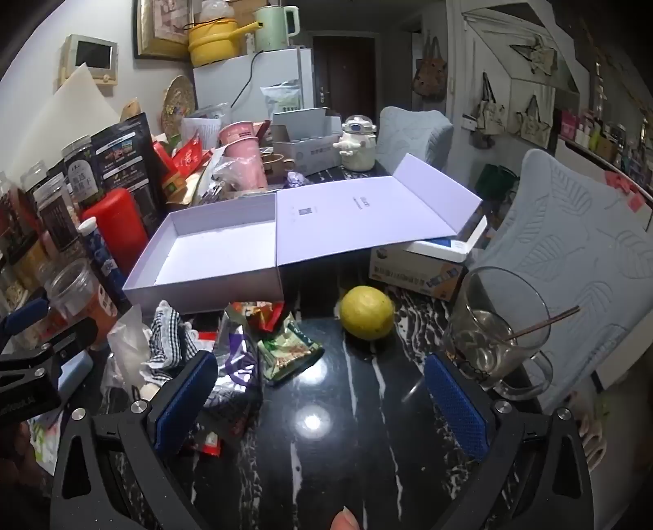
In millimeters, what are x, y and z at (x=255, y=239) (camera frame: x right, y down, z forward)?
(-114, -68, 423)

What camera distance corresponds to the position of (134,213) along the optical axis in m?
0.326

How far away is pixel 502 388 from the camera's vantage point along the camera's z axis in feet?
0.576

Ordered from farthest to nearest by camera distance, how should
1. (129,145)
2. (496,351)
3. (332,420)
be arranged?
(129,145)
(332,420)
(496,351)

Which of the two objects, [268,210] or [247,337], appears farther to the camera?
[268,210]

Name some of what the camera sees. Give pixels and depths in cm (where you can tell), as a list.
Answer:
- straw (545,323)
- lemon (366,312): 23.7 cm
- checked cloth (167,338): 19.9 cm

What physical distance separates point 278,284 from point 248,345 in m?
0.094

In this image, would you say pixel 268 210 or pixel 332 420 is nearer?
pixel 332 420

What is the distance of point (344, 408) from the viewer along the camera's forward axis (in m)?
0.212

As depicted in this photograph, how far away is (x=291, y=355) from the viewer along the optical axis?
0.239 metres

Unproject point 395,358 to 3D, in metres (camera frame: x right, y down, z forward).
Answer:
(0.078, 0.085, 0.249)

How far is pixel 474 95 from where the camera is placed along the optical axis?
1268mm

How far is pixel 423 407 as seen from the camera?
20.4 centimetres

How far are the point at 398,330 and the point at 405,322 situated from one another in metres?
0.016

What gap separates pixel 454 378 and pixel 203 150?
666mm

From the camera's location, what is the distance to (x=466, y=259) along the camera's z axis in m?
0.259

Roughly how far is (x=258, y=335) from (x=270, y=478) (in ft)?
0.523

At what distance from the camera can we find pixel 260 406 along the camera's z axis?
8.44 inches
